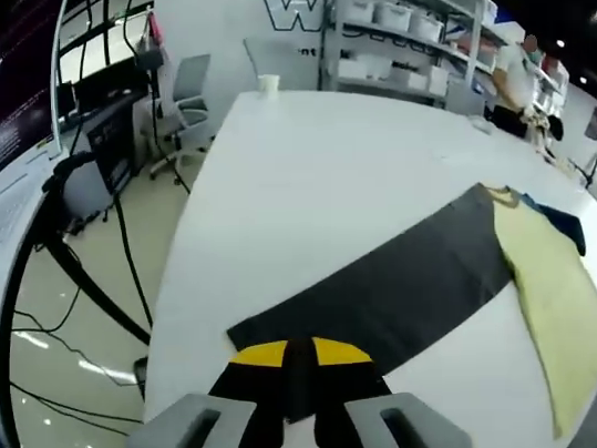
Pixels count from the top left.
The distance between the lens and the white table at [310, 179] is 32.9 centimeters.
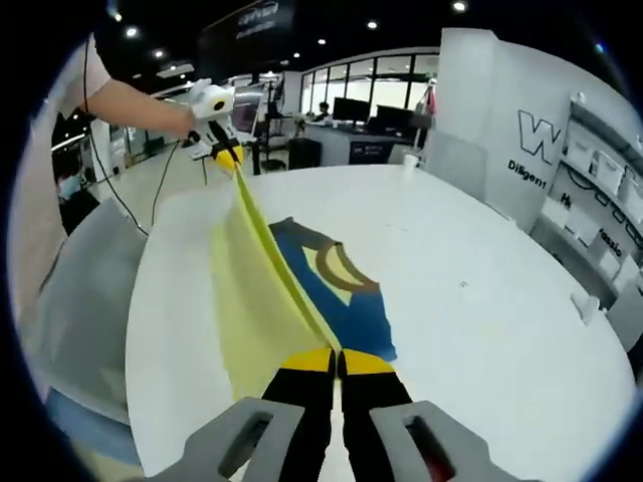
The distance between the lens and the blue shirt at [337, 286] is 33.0 centimeters.
